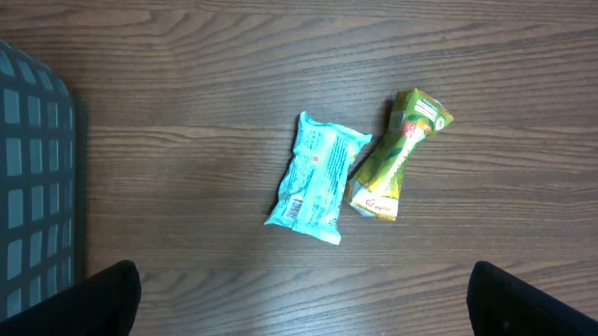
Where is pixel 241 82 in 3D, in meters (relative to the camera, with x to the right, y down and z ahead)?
(-0.064, -0.094, 0.344)

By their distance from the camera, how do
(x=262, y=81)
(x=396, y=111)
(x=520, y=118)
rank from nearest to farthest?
(x=396, y=111)
(x=262, y=81)
(x=520, y=118)

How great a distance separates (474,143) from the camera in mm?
366

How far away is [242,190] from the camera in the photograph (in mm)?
351

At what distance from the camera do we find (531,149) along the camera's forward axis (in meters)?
0.37

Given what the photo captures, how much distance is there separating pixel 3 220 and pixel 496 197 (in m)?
0.46

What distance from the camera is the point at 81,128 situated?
324 mm

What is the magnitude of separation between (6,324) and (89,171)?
1.074ft

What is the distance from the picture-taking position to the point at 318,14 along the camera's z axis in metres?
0.35

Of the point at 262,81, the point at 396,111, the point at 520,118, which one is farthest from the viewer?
the point at 520,118

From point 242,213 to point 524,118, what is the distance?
34.8 cm

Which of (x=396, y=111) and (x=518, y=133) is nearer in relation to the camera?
(x=396, y=111)

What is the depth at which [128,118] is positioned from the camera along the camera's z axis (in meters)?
0.34

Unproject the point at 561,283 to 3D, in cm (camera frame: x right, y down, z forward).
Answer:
(32.4, 14.3, 38.4)

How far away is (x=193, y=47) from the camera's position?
1.111ft

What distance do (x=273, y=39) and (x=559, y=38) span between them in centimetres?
33.6

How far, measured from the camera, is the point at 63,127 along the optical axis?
274mm

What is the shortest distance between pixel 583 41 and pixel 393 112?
0.848 ft

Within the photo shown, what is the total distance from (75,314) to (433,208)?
362mm

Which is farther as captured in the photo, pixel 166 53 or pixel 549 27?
pixel 549 27

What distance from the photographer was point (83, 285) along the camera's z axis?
0.08 meters

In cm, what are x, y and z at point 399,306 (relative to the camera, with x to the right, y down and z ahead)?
(11.9, 16.5, 37.1)

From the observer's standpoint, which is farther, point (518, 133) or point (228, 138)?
point (518, 133)
